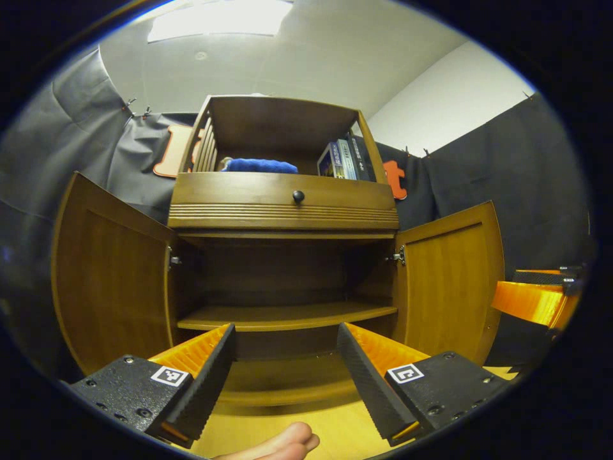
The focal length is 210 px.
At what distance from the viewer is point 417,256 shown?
40.9 cm

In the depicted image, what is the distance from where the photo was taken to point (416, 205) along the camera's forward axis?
3.608 feet

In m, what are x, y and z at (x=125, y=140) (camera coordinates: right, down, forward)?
(-0.747, -0.450, 0.538)

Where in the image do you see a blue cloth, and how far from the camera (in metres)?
(260, 165), 0.459 metres

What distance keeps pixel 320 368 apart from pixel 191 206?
0.684 m

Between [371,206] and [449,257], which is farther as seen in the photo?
[371,206]

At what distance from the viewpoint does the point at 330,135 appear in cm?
76.5

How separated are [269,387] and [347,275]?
0.518m

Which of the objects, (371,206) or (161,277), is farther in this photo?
(371,206)

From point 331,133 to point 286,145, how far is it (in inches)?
7.83

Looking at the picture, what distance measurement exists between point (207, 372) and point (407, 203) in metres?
1.229

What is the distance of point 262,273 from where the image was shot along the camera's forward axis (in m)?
0.696

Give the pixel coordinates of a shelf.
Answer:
(286, 314)

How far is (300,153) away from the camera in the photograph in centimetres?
86.2

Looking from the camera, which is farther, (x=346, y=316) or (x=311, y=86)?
(x=311, y=86)

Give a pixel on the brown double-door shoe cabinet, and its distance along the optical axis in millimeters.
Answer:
(286,210), 418 millimeters

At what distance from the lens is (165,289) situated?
305 mm

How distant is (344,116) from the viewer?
0.656 m

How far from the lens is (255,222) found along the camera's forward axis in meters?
0.390

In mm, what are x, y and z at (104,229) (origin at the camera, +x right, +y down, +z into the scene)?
(-235, -4, 155)
